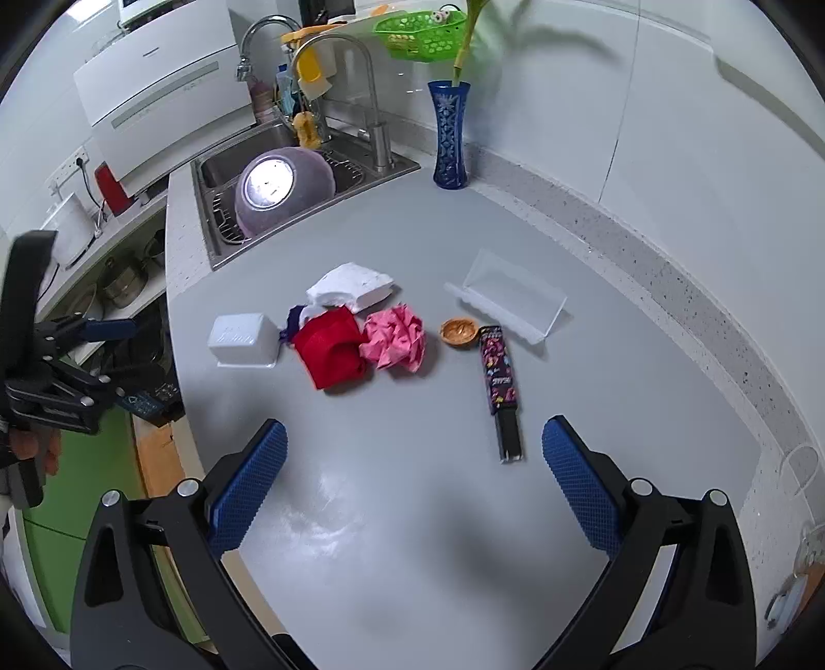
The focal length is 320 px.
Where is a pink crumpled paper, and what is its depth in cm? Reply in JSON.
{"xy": [394, 337], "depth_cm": 28.0}
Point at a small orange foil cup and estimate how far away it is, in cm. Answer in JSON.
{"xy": [458, 332], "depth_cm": 30.7}
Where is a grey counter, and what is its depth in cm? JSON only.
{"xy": [412, 490], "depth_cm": 23.5}
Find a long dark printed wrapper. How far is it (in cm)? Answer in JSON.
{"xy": [497, 379], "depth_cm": 26.3}
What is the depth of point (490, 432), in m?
0.26
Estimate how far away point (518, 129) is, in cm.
36.9
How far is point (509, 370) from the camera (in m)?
0.27
